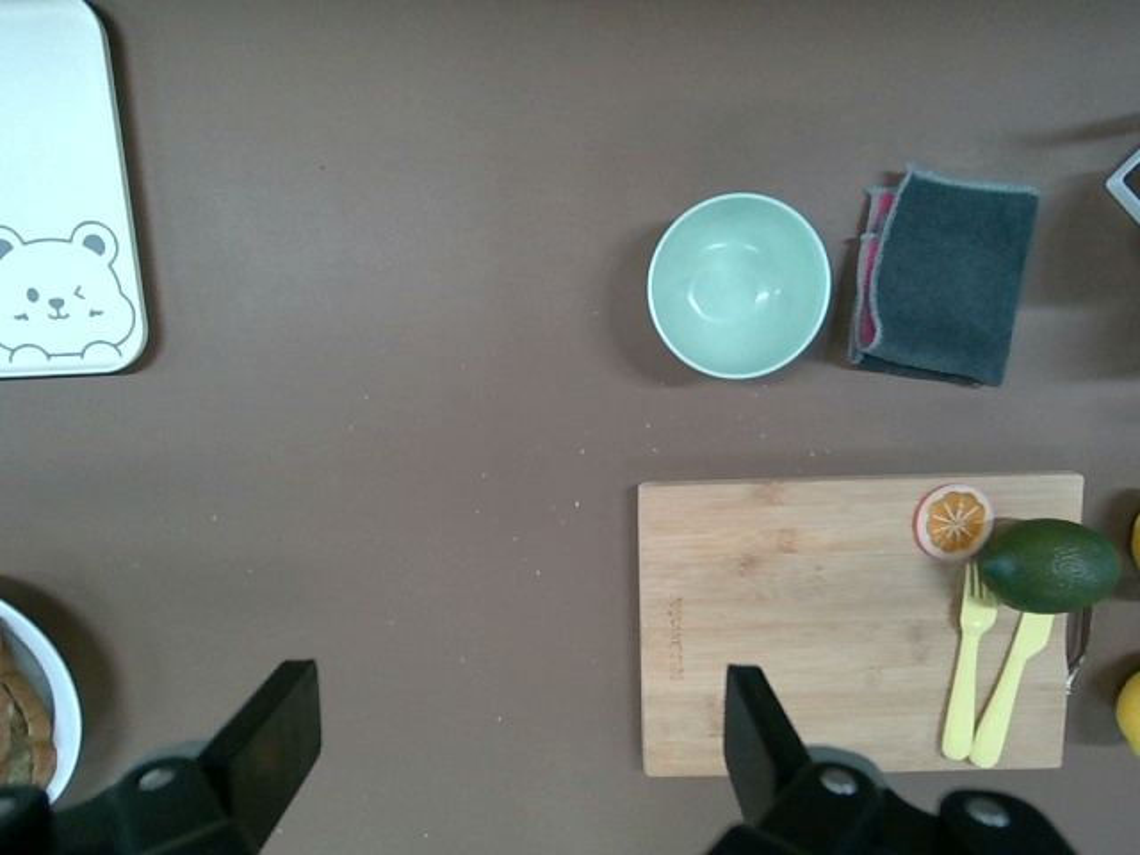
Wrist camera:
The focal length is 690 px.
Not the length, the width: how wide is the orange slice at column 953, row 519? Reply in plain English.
The breadth of the orange slice at column 953, row 519 is about 5.9 cm.

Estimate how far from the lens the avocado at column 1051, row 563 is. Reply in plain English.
The z-distance from the camera to the avocado at column 1051, row 563 is 45.5 cm.

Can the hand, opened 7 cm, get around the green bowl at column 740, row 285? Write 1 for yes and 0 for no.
0

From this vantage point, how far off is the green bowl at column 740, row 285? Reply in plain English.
Judging by eye, the green bowl at column 740, row 285 is 49.0 cm from the camera.

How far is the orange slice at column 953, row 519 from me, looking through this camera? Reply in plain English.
From the viewpoint of this photo, the orange slice at column 953, row 519 is 50.6 cm away.

